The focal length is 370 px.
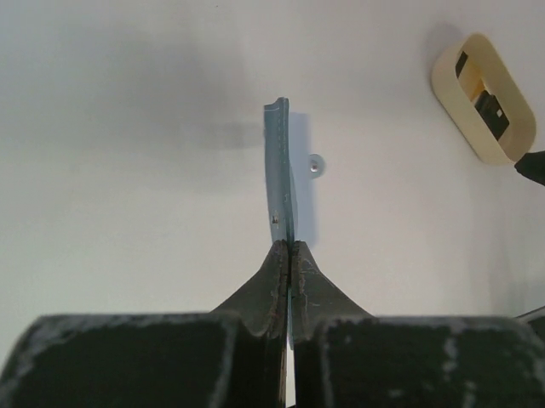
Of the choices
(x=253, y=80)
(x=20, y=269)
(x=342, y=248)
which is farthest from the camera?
(x=342, y=248)

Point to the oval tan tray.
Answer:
(454,64)

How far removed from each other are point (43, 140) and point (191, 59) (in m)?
0.145

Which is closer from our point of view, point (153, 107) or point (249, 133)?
point (153, 107)

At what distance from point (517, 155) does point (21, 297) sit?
60.8 cm

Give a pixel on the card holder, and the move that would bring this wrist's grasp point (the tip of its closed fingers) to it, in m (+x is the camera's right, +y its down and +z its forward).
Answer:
[279,166], offset (-0.005, -0.033, -0.012)

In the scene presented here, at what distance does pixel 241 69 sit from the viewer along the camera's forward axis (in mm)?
371

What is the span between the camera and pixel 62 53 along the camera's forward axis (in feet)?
1.009

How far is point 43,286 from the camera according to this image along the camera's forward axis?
0.293 m

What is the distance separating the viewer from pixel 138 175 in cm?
32.6

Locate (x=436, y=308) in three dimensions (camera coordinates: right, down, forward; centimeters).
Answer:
(21.7, 13.8, 46.8)

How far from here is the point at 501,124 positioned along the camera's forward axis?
0.530m

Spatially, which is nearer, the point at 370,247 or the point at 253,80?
the point at 253,80

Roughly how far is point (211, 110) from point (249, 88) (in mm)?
48

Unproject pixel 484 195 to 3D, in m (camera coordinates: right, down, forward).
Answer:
(0.315, -0.013, 0.521)

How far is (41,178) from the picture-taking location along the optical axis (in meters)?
0.296

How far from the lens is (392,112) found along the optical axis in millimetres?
452

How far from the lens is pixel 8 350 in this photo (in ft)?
0.925

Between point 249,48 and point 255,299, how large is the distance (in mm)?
343
